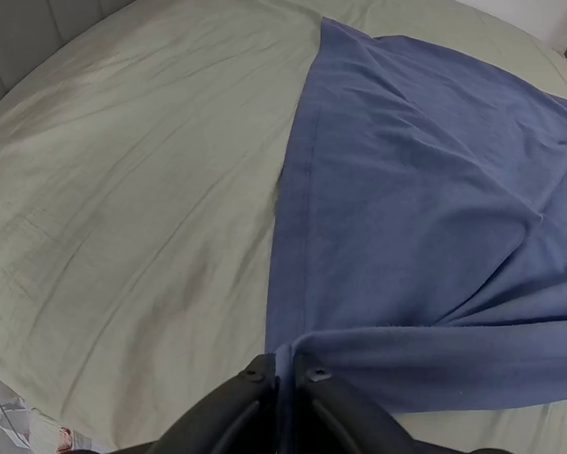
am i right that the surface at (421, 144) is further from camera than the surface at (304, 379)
yes
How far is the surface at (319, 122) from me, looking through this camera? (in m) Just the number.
0.223
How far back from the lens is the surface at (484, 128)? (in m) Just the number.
0.241
